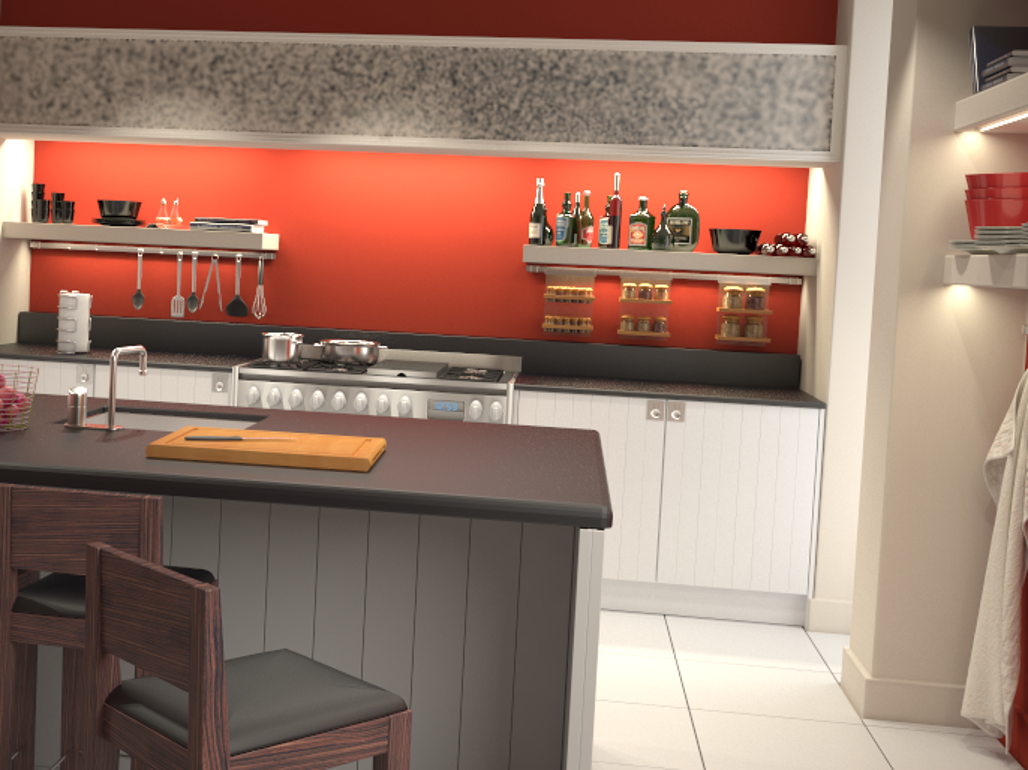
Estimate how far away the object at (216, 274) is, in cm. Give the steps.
Opposite edges: (218, 254), (200, 310)
Physical size ~ 30.9 cm
Apparent size = sqrt((218 - 200)**2 + (310 - 254)**2) = 59 px
Focal length ~ 1330 px
Distance from the camera = focal length * physical size / apparent size = 1330 * 30.9 / 59 = 696.6 cm
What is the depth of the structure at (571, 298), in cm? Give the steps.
Opposite edges: (568, 268), (568, 335)
Physical size ~ 33.7 cm
Apparent size = 335 - 268 = 67 px
Distance from the camera = focal length * physical size / apparent size = 1330 * 33.7 / 67 = 669.0 cm
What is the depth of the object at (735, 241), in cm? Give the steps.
Opposite edges: (709, 231), (760, 233)
Physical size ~ 25.0 cm
Apparent size = sqrt((760 - 709)**2 + (233 - 231)**2) = 51 px
Distance from the camera = focal length * physical size / apparent size = 1330 * 25.0 / 51 = 652.0 cm
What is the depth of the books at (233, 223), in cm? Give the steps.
Opposite edges: (190, 223), (265, 226)
Physical size ~ 38.9 cm
Apparent size = sqrt((265 - 190)**2 + (226 - 223)**2) = 75 px
Distance from the camera = focal length * physical size / apparent size = 1330 * 38.9 / 75 = 689.8 cm
